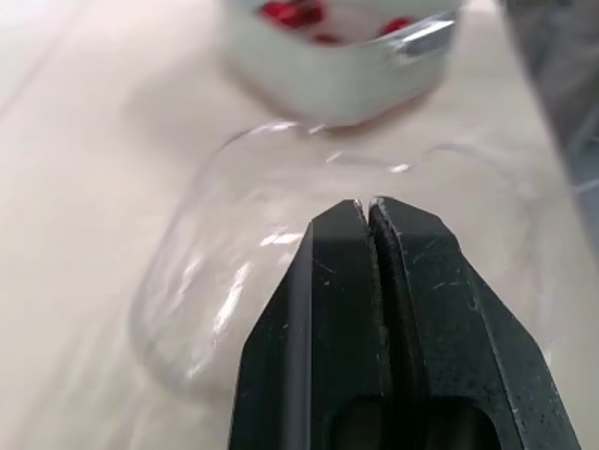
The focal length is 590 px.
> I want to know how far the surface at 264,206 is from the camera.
0.349 metres
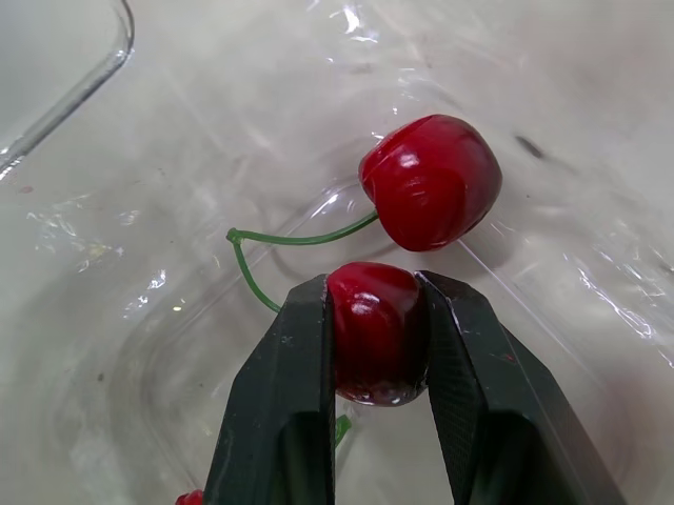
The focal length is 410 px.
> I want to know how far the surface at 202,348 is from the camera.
0.133 metres
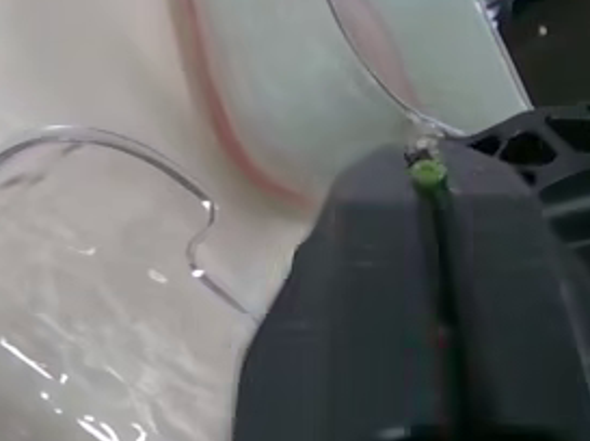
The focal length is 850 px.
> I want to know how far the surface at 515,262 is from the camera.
0.068 metres
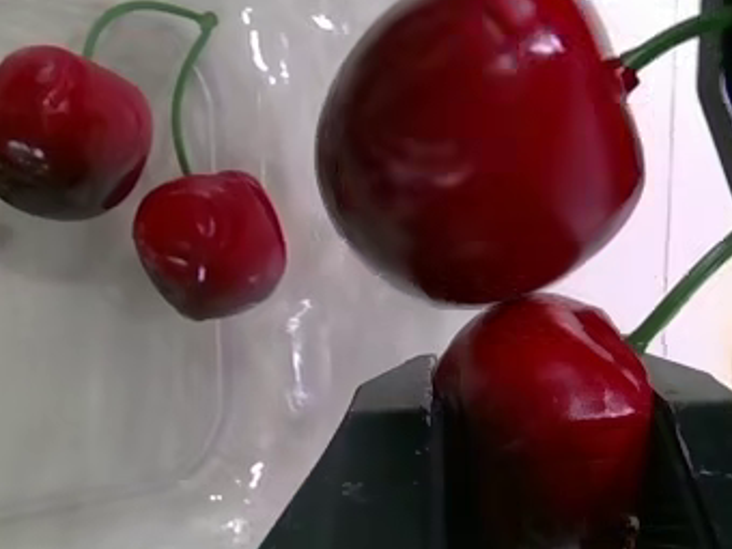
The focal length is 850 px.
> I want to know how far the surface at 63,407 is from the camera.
0.174 metres
